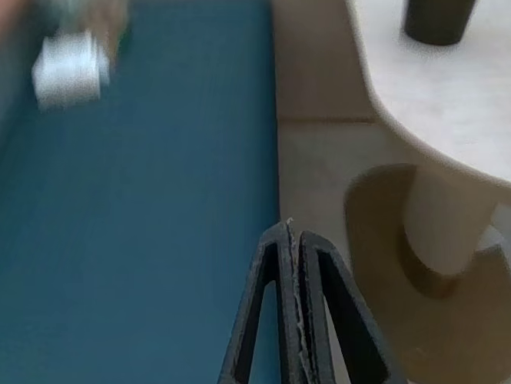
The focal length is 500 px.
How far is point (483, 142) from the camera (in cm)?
40.3
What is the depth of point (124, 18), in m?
1.15
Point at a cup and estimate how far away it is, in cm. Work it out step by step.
Position in the image: (439, 10)
Edge pixels: (407, 4), (470, 14)
Apparent size = √((470 − 407)² + (14 − 4)²) = 64 px
Physical size ≈ 6.1 cm
Distance from the camera = focal length × physical size ÷ apparent size = 500 × 6.1 ÷ 64 = 47.7 cm
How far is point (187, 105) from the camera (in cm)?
97.8
